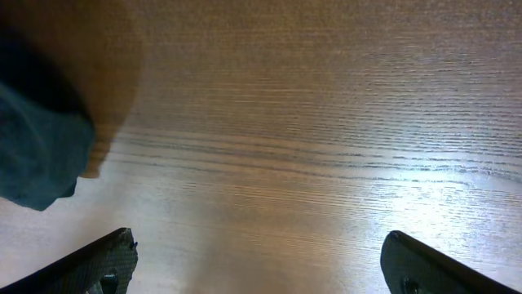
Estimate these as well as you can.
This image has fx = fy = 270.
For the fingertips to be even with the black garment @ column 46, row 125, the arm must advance 11.5 cm.
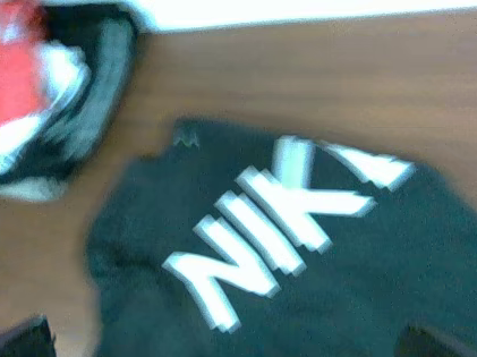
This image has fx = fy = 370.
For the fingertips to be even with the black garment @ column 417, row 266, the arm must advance 17.0 cm.
